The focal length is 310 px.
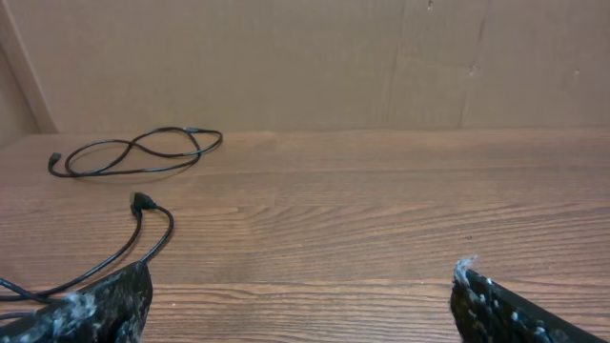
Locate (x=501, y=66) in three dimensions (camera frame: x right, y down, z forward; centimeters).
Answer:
(36.2, -19.7, 56.7)

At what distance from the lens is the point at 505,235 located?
0.351m

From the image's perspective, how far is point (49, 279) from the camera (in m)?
0.304

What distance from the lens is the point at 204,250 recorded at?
338 mm

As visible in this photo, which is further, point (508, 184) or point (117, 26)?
point (117, 26)

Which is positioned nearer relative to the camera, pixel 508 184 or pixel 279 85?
pixel 508 184

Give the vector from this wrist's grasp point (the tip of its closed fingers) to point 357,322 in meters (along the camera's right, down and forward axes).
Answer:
(0.045, 0.094, 0.167)

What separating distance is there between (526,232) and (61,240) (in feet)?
1.761

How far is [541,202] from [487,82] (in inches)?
10.94

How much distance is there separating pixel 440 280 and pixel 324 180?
21.2 cm

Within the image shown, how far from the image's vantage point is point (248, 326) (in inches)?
10.22

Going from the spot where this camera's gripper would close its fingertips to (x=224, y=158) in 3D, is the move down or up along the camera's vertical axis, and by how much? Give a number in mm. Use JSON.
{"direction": "up", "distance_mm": 57}

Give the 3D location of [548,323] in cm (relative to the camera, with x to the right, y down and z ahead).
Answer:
(4.8, 3.0, 6.1)

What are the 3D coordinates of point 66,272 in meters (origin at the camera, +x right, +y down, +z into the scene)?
(-0.245, 0.102, 0.312)

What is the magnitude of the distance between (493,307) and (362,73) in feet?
1.791

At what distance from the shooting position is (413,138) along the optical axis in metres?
0.581

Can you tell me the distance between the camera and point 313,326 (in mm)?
260

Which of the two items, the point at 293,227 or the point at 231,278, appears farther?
the point at 293,227

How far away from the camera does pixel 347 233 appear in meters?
0.358

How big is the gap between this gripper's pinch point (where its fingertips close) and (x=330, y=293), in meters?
0.209

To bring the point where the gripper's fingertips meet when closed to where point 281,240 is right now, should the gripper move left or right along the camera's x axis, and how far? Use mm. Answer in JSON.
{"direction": "left", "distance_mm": 27}

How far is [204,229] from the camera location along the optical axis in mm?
368

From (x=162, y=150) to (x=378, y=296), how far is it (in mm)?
451

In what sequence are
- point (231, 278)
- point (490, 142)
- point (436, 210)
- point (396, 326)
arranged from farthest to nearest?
point (490, 142), point (436, 210), point (231, 278), point (396, 326)

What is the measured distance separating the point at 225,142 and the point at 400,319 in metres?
0.433

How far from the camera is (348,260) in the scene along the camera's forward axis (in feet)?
1.059

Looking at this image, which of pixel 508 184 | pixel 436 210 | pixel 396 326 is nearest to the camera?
pixel 396 326
